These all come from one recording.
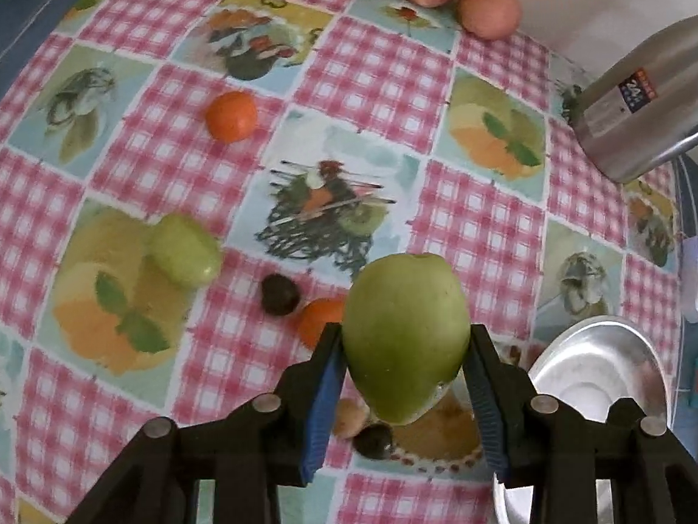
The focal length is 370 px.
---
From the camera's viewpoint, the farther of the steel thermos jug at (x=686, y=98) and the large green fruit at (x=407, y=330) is the steel thermos jug.
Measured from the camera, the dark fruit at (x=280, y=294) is 21cm away.
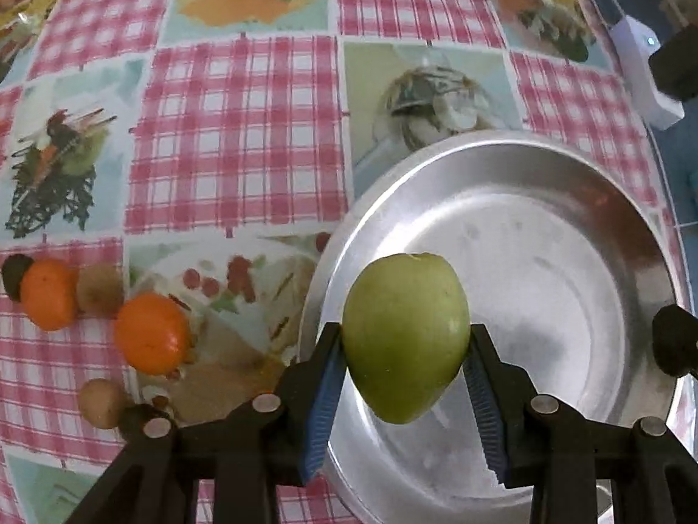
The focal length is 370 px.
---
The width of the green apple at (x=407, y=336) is 4cm.
